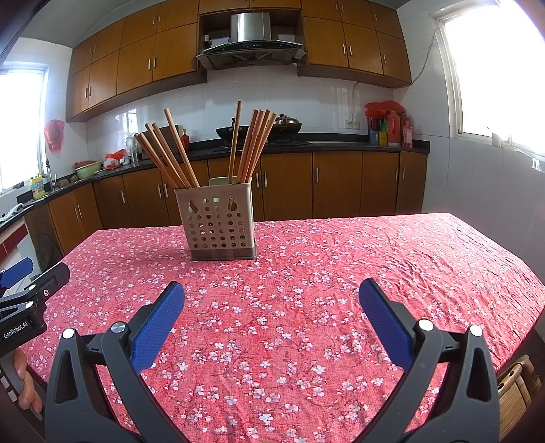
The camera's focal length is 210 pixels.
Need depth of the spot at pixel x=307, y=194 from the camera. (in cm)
~158.2 cm.
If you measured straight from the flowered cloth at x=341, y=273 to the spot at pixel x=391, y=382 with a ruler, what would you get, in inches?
~8.1 in.
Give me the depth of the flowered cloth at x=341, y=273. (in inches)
~13.0 in.
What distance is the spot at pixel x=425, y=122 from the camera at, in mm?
~1448 mm.
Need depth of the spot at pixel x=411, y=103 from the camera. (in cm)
~155.1 cm.
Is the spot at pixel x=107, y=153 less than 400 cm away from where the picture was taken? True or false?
True.
